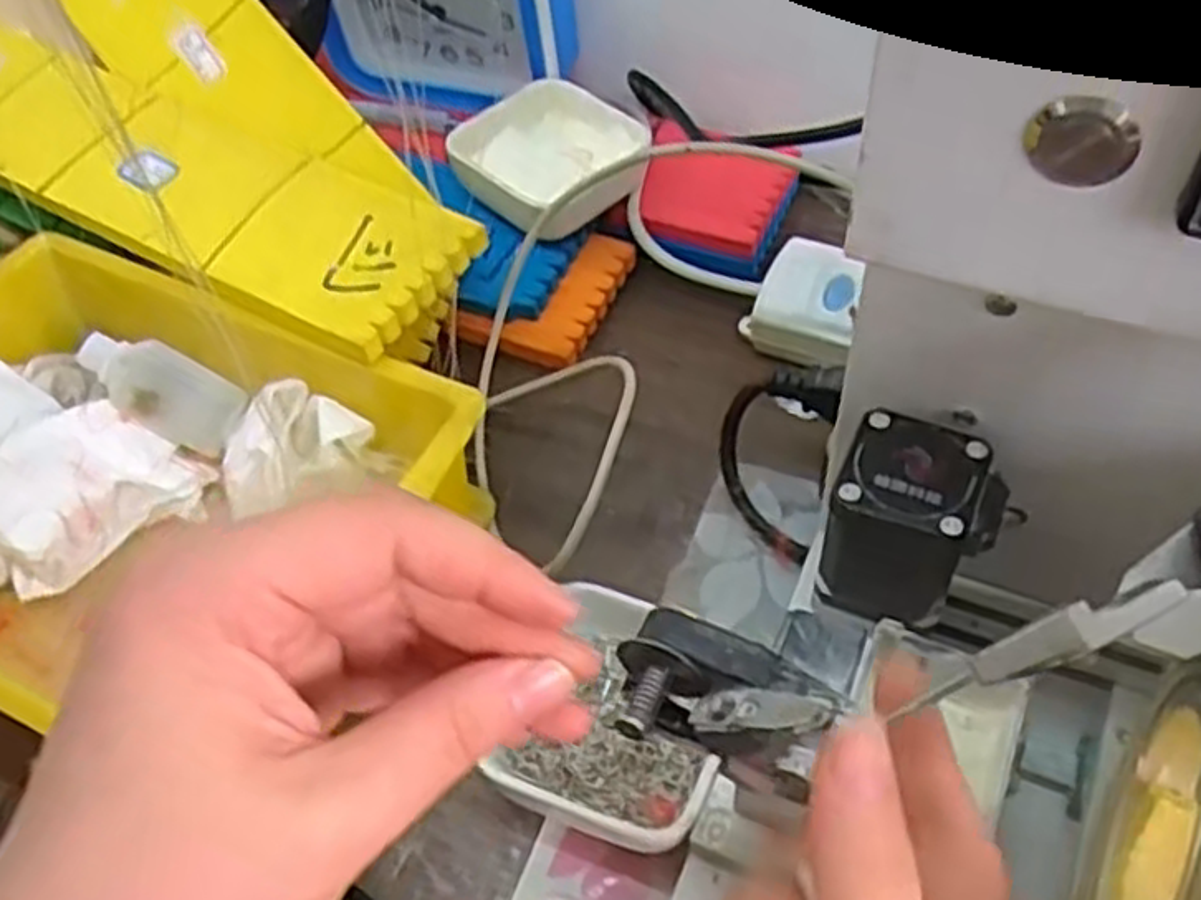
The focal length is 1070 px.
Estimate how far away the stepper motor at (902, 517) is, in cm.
34.7
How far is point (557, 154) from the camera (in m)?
0.528
